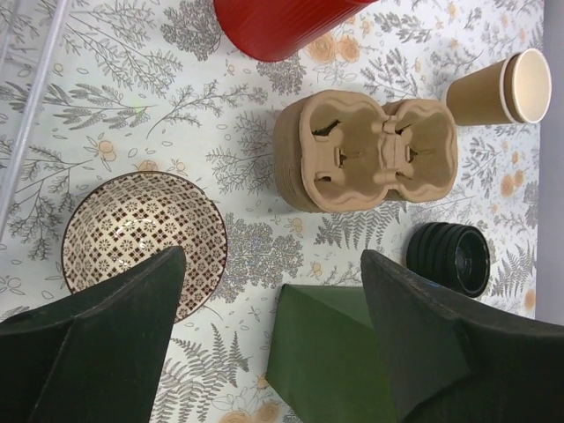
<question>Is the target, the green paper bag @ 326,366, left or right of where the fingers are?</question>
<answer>Right</answer>
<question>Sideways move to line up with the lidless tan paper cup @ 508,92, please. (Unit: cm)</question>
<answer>Right: 27.4 centimeters</answer>
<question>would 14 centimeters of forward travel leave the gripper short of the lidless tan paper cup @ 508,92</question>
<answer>Yes</answer>
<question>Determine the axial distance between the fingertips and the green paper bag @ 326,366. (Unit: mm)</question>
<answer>6 millimeters</answer>
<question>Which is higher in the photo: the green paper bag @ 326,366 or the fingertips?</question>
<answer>The fingertips</answer>
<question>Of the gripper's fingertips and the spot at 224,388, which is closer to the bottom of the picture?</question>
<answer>The spot at 224,388</answer>
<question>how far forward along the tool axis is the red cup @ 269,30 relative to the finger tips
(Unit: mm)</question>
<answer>231 millimeters</answer>
